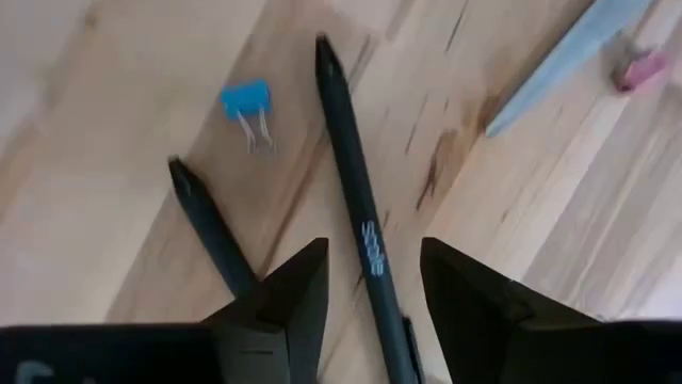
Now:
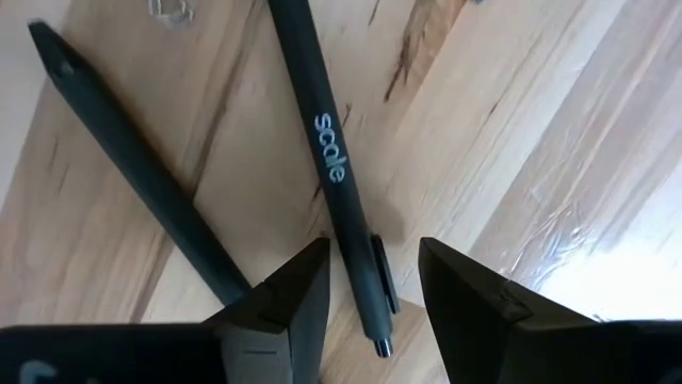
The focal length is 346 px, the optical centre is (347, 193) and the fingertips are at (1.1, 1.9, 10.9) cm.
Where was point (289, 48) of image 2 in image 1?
[343, 168]
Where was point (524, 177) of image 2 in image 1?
[535, 270]
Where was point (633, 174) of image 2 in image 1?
[633, 273]
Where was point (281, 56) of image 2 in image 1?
[338, 174]
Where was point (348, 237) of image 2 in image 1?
[383, 319]
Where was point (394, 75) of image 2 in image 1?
[424, 190]
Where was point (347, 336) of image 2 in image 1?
out of view
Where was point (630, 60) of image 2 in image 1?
[617, 178]
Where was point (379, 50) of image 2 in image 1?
[412, 172]
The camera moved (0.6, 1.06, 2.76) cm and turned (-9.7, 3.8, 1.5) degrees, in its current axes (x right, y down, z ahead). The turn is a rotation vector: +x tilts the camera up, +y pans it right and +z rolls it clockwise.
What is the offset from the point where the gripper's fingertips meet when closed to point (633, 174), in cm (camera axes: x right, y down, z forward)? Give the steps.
Match in image 1: (633, 273)
Lens distortion: small
Corrected for the turn = (633, 273) rotated by (9.7, -3.8, -1.5) degrees = (592, 204)
Shift in x = 592 - 633 = -41 px
Pixels from centre = 592 - 347 = 245 px
Depth = (focal length · move right - pixels from centre · move ahead) / shift = (346 · 0.6 - 245 · 2.76) / (-41) = (207.6 - 676.2) / (-41) = -468.6 / (-41) = 11.4 cm
Right of the camera = (x - centre x) · depth / focal length = (633 - 347) · 11.4 / 346 = 9.4 cm
Down from the camera = (y - centre y) · depth / focal length = (174 - 193) · 11.4 / 346 = -0.6 cm
From the fingertips = (right, down, depth) - fingertips = (9.4, -0.6, 11.4) - (1.1, 1.9, 10.9) = (8.3, -2.5, 0.5) cm
Would closing now pinch that exact spot? no
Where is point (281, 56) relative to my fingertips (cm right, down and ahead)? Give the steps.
Match in image 1: (338, 174)
Lens distortion: small
Corrected for the turn = (338, 174) rotated by (9.7, -3.8, -1.5) degrees = (313, 114)
Shift in y = 114 - 56 = 58 px
Pixels from centre = 114 - 193 = -79 px
Depth = (focal length · move down - pixels from centre · move ahead) / shift = (346 · 1.06 - (-79) · 2.76) / 58 = (366.76 - (-218.04)) / 58 = 584.8 / 58 = 10.1 cm
Right of the camera = (x - centre x) · depth / focal length = (281 - 347) · 10.1 / 346 = -1.9 cm
Down from the camera = (y - centre y) · depth / focal length = (56 - 193) · 10.1 / 346 = -4.0 cm
From the fingertips = (right, down, depth) - fingertips = (-1.9, -4.0, 10.1) - (1.1, 1.9, 10.9) = (-3.0, -5.9, -0.8) cm
Would closing now pinch that exact spot? no
